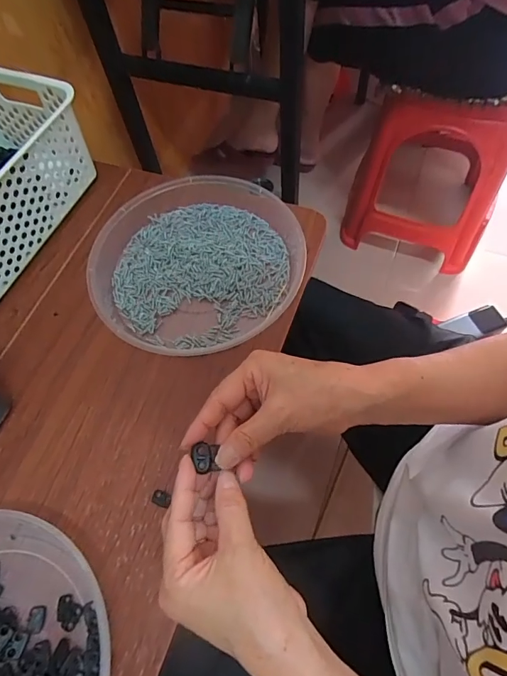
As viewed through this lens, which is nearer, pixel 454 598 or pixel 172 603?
pixel 172 603

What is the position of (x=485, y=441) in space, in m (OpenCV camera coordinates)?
(0.172, 0.077, 0.304)

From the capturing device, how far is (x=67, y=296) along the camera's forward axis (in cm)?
47.2

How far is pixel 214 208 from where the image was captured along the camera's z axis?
516mm

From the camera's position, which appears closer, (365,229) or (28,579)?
(28,579)

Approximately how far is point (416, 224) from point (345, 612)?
860 millimetres

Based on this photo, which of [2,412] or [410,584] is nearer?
[410,584]

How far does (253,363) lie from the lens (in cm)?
30.7

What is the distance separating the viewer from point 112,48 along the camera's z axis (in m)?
0.735

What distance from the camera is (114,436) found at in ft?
1.329

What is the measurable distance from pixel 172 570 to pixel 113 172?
51.4cm

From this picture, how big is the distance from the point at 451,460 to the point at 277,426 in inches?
6.08

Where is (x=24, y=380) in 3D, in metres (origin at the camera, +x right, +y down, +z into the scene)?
(-0.249, 0.047, 0.445)

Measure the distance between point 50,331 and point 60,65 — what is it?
596 mm

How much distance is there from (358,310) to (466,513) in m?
0.317

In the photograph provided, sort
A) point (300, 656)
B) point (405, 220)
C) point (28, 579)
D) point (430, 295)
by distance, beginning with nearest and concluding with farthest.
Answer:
point (300, 656) < point (28, 579) < point (405, 220) < point (430, 295)

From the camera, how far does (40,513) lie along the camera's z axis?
37.1 centimetres

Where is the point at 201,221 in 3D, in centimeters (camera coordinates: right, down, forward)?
(-6.5, -14.6, 51.0)

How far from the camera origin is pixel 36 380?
0.444 metres

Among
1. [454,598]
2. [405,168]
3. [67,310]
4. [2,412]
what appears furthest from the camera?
[405,168]

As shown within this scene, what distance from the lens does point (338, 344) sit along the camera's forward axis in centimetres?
55.5

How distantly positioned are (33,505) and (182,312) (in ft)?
0.765

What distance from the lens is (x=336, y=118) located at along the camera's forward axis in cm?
139.1
